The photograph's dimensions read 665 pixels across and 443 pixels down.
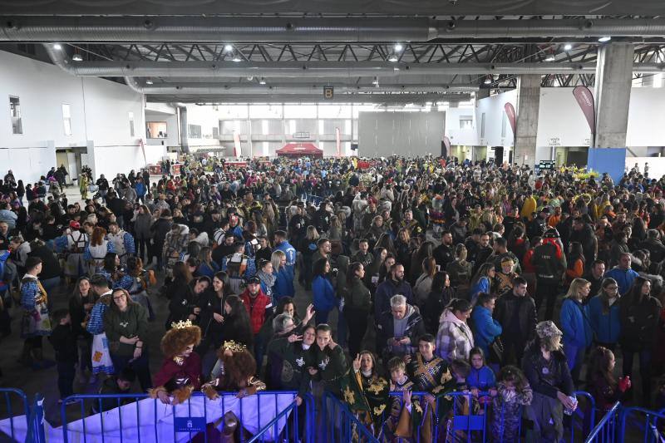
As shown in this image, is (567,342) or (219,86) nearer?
(567,342)

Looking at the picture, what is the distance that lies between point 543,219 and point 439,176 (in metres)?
9.77

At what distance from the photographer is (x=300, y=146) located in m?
42.2

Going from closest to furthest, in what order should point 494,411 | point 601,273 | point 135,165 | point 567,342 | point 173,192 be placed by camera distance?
point 494,411
point 567,342
point 601,273
point 173,192
point 135,165

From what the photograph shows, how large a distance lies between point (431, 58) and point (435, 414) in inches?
1024

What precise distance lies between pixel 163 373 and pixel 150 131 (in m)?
46.4

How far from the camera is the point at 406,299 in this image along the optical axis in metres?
5.88

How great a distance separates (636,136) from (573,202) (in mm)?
19934

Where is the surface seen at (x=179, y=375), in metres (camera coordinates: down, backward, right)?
(1.30, -4.18, -1.28)

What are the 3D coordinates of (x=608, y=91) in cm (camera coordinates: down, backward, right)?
(-491, -1864, 1036)

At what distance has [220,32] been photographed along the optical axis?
12.7 metres

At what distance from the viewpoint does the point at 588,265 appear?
8336 millimetres

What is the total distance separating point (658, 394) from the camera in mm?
4504

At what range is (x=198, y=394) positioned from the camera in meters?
3.91

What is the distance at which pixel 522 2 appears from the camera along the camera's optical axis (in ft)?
36.3

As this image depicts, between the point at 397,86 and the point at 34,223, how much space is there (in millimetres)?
23751

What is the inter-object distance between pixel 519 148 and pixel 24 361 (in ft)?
84.4

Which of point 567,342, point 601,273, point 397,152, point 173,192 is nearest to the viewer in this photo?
point 567,342

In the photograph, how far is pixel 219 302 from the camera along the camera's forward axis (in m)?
5.49

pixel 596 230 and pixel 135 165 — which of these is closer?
pixel 596 230

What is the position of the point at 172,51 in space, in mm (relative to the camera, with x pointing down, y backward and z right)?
(-9195, -26750, -8635)

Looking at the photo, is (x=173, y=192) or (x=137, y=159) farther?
(x=137, y=159)

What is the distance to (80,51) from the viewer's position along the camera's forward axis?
2230cm
